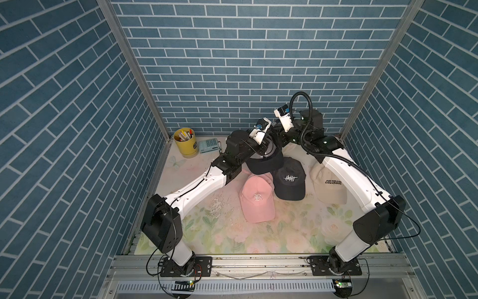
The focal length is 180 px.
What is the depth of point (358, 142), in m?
1.104
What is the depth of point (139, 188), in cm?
94.9
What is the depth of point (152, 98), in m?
1.031
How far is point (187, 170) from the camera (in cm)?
106.1
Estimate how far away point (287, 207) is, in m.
0.921
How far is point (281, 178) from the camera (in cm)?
97.5
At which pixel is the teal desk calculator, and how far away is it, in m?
(206, 146), 1.149 m
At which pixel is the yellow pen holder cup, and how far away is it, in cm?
(185, 138), 107.8 cm
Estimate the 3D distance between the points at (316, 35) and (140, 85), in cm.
88.9
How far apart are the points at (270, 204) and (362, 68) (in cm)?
82.6
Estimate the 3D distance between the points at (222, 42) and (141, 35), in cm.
35.3
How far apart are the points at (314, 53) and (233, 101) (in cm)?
47.8
